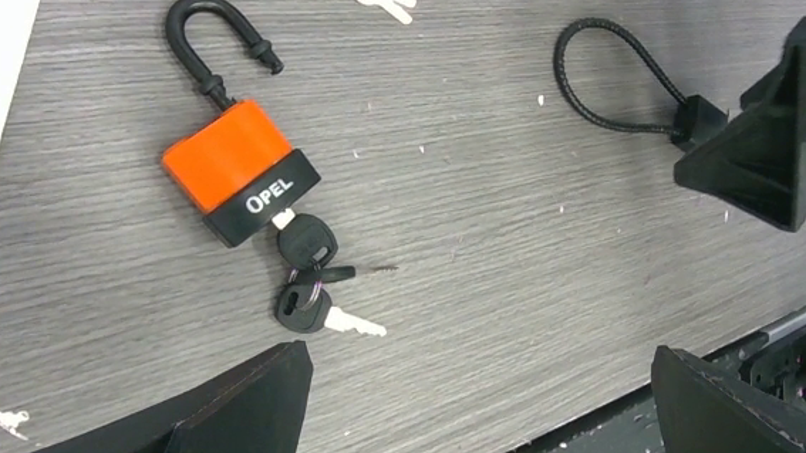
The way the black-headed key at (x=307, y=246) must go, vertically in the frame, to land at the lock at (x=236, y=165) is up.
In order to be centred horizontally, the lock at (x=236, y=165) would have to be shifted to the right.
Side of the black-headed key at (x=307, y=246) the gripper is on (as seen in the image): right
